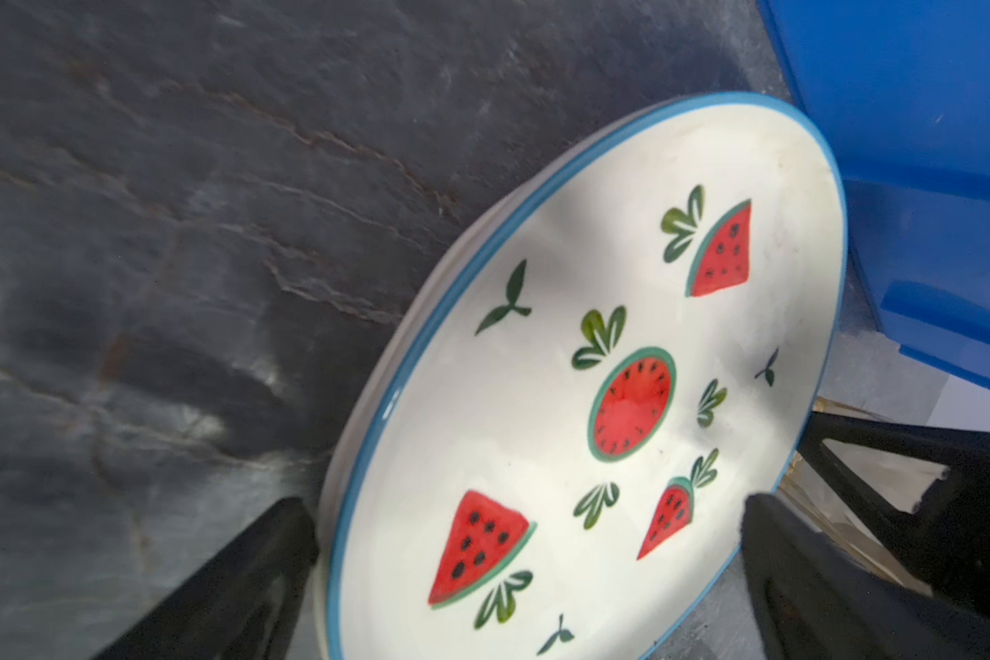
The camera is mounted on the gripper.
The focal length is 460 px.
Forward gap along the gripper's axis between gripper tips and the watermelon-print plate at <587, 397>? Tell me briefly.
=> Still 58mm.
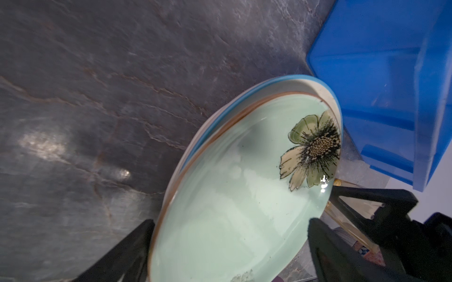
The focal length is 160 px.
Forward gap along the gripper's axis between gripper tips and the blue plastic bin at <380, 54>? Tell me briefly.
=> Still 67mm.
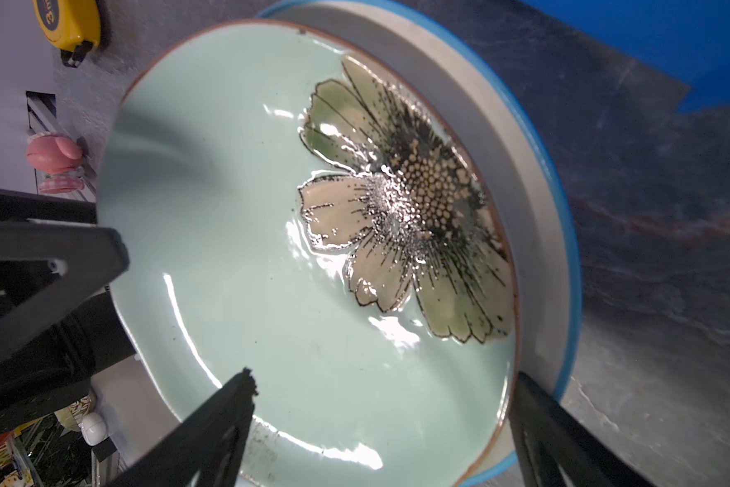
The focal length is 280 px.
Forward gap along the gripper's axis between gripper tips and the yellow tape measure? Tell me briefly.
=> Still 204mm.
